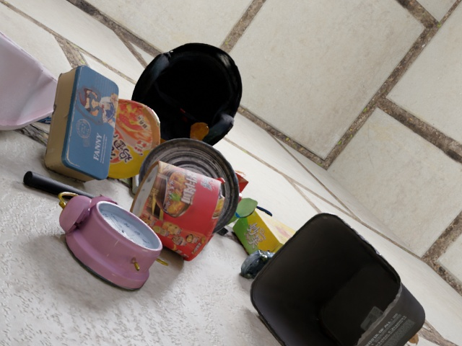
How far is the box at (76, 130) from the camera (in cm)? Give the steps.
Edges: (92, 69), (73, 178)
True size: about 17.0 cm
Size in pixels = sqrt((92 - 73)^2 + (178 - 69)^2) = 111 px
Focal length: about 660 px
Distance from the camera = focal length * true size / size in pixels = 660 * 17.0 / 111 = 101.1 cm
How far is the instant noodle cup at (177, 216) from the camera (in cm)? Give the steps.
Edges: (135, 193), (216, 223)
True size: about 13.2 cm
Size in pixels = sqrt((216 - 135)^2 + (223 - 193)^2) = 86 px
Distance from the camera = focal length * true size / size in pixels = 660 * 13.2 / 86 = 101.3 cm
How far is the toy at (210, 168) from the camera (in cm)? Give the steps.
Edges: (155, 147), (237, 219)
True size: about 22.0 cm
Size in pixels = sqrt((237 - 155)^2 + (219 - 147)^2) = 109 px
Distance from the camera = focal length * true size / size in pixels = 660 * 22.0 / 109 = 133.2 cm
